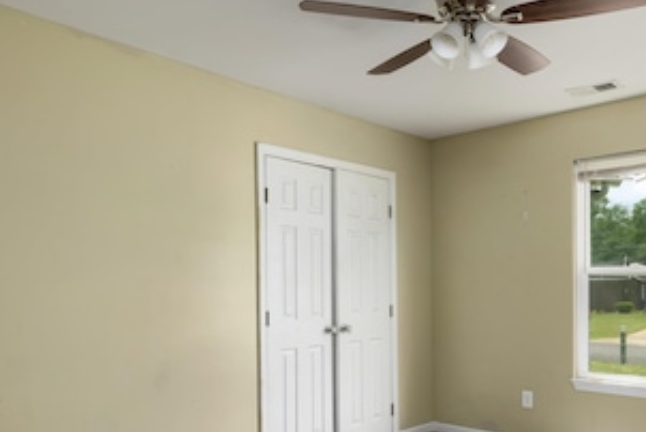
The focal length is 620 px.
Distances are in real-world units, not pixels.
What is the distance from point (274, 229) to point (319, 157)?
26.2 inches

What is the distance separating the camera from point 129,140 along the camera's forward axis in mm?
3367

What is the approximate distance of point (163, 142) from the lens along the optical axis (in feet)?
11.5

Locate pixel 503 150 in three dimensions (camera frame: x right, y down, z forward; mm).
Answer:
(1390, -476, 4749)

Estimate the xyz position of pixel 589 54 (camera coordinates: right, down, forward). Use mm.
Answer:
(1417, -835, 3344)

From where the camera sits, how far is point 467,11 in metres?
2.41

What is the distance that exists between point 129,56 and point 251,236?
1176mm

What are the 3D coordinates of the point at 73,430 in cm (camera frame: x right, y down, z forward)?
(-120, 105, 293)

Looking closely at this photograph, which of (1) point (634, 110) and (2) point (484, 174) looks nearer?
(1) point (634, 110)

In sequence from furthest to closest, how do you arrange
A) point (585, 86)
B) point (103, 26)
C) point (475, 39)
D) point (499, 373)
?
point (499, 373) > point (585, 86) > point (103, 26) > point (475, 39)

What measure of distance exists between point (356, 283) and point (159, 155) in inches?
67.5

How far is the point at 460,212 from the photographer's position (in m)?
4.99

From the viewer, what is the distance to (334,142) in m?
4.48

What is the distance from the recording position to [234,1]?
2.87 meters

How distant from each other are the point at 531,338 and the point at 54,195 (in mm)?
3284

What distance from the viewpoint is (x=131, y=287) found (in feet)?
10.7

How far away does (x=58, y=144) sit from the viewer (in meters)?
3.09

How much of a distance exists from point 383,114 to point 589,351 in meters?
2.25

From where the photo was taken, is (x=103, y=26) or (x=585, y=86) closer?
(x=103, y=26)

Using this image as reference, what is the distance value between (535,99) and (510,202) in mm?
853

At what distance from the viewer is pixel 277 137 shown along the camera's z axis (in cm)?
411

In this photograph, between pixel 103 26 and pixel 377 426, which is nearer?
pixel 103 26

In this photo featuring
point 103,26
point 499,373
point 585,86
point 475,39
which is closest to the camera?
point 475,39
